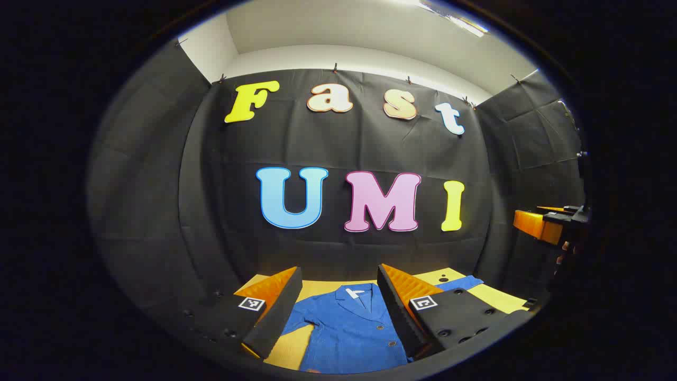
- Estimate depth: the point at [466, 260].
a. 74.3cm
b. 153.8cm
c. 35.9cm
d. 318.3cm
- a
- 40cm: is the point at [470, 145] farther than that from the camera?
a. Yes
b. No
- a
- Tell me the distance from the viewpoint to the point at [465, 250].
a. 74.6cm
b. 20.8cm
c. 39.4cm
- a
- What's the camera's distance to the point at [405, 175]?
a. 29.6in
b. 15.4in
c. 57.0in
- a
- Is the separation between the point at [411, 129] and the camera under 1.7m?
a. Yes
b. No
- a
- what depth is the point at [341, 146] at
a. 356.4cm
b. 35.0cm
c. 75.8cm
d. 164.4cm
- c
